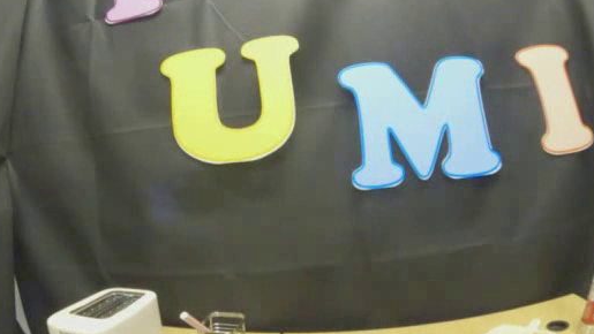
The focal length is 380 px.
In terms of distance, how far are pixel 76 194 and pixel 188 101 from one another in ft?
1.398

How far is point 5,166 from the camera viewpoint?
2.837 feet

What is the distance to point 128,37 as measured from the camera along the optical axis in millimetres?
940

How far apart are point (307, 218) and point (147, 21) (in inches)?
30.70

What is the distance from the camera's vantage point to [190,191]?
0.877 metres

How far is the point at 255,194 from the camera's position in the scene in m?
0.874

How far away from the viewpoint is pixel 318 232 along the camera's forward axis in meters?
0.866

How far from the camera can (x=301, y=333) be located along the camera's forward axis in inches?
31.80

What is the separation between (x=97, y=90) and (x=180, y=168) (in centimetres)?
37.8

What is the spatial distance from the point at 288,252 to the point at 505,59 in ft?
2.719

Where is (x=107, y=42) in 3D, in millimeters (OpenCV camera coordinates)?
(-548, -439, 944)

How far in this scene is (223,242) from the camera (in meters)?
0.869

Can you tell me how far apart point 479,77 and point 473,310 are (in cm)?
66.8

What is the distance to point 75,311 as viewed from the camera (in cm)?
51.3

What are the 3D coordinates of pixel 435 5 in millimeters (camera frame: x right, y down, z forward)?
(413, -495, 889)

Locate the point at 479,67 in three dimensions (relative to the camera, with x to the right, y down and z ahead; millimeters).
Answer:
(500, -289, 866)

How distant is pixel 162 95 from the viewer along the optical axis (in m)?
0.905

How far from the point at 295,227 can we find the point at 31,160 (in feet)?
2.588
